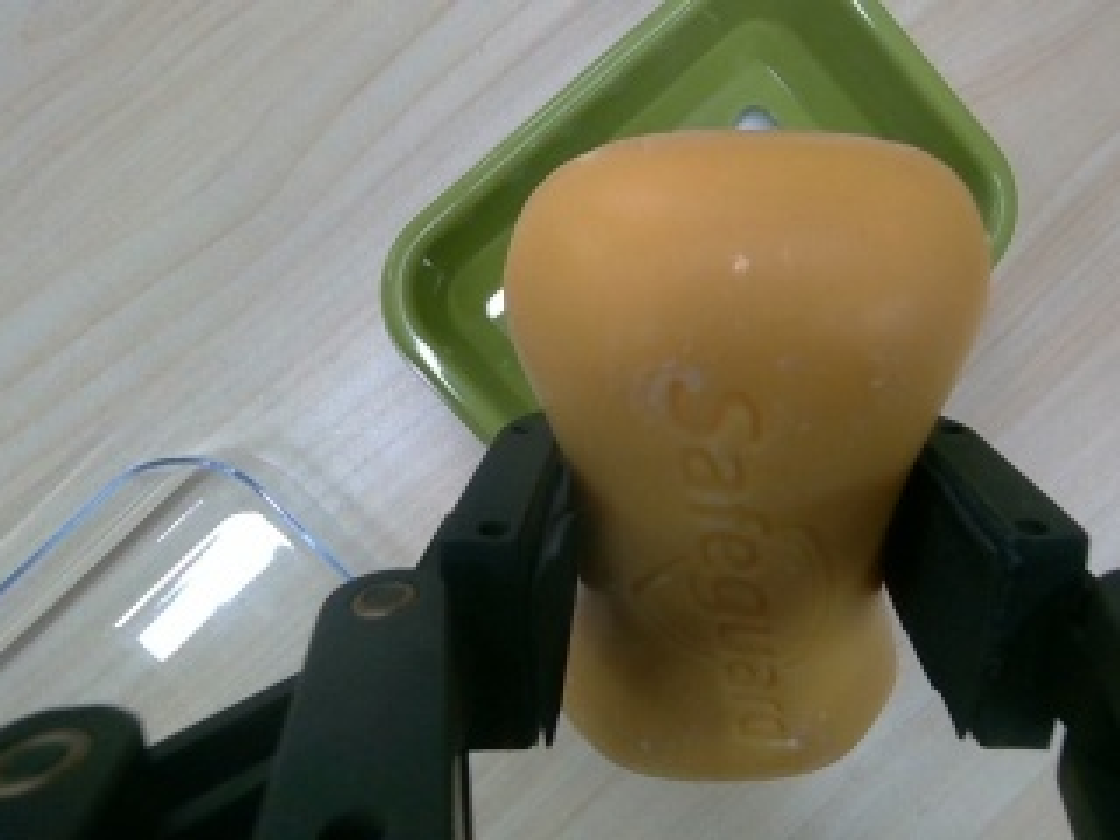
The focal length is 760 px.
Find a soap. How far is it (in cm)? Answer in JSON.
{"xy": [747, 442], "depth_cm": 7.5}
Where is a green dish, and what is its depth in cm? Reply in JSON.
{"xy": [446, 295], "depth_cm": 17.7}
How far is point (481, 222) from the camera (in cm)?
17.1
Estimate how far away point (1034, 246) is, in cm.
20.9
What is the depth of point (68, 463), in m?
0.185
